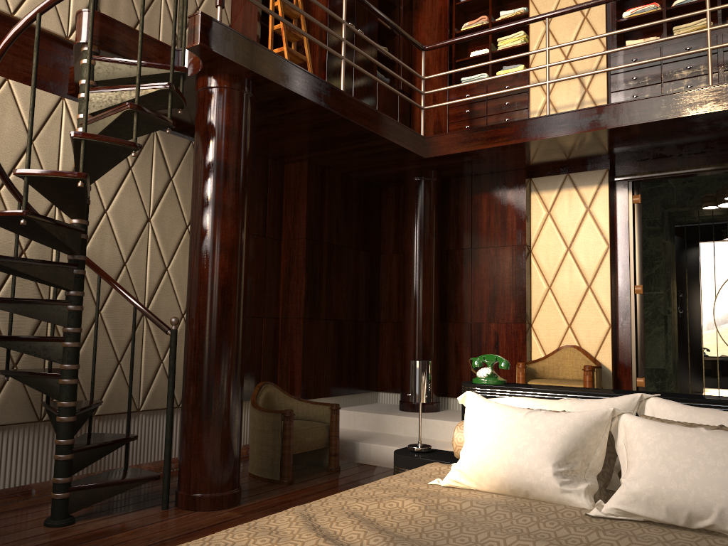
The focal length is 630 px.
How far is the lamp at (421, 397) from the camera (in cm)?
277.9
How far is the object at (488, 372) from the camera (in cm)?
287.6
